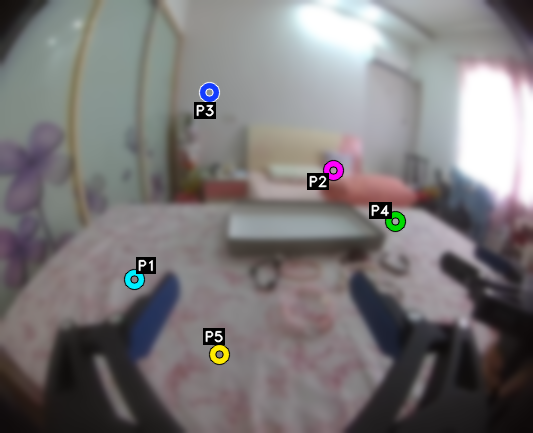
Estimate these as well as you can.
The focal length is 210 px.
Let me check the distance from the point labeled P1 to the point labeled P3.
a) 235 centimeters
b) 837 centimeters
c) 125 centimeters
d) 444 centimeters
a)
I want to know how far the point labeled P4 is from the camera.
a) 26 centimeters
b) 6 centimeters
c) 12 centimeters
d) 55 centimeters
d)
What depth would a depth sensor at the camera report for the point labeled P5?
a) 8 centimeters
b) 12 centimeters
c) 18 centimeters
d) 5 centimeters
c)
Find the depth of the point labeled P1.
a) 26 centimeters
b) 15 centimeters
a)
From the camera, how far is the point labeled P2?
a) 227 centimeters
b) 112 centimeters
a)
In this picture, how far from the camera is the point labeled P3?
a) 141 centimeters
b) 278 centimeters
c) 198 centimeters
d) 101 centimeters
c)
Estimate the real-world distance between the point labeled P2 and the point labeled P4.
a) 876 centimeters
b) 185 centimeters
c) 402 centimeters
b)
